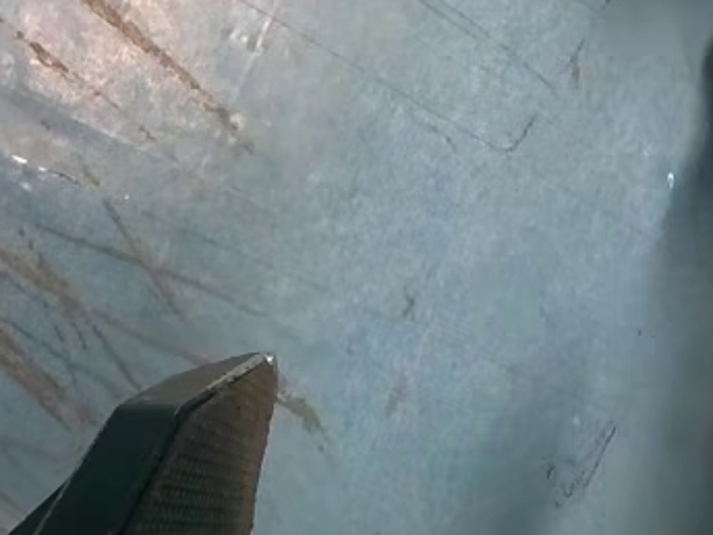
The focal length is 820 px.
ok so point (577, 110) and point (247, 125), which one is further away from the camera in this shot Point (577, 110)
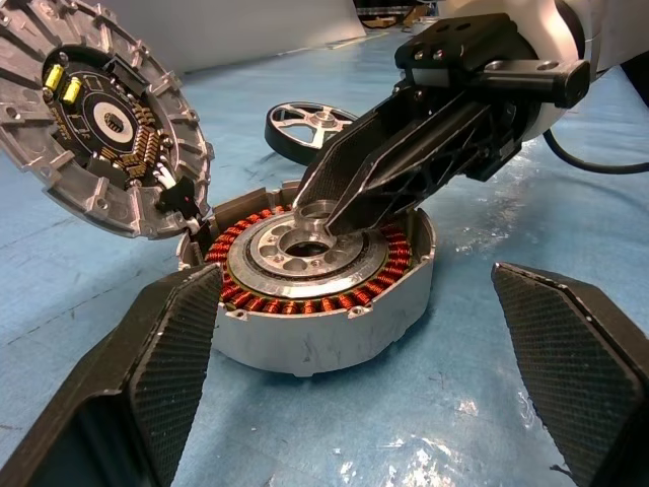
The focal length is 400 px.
ok so point (162, 363) and point (518, 35), which one is further away from the camera in this shot Point (518, 35)
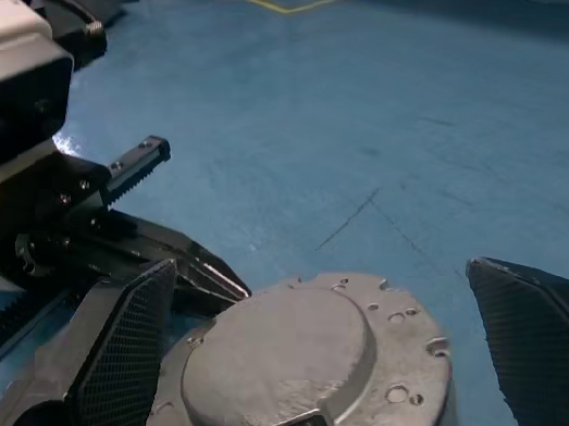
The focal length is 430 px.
ok so point (510, 337) and point (146, 172), which one is further away from the camera in this shot Point (146, 172)
